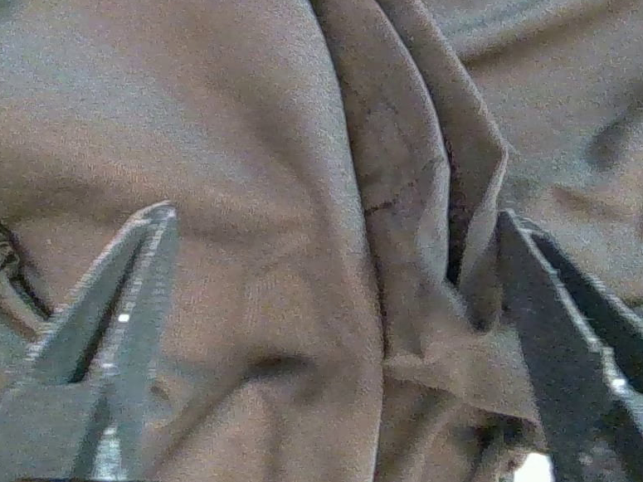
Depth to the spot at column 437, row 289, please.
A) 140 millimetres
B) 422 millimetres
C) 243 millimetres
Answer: A)
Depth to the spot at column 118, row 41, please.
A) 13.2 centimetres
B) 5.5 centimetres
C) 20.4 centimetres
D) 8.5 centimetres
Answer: A)
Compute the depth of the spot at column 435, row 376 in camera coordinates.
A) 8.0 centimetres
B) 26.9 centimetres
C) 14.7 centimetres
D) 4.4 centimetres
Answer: C)
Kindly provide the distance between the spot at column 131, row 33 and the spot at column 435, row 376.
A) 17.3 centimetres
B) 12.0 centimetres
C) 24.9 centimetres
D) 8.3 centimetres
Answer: B)
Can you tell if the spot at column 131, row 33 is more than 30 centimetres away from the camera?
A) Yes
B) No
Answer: B)
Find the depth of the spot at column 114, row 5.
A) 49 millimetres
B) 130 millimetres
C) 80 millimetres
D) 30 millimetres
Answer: B)
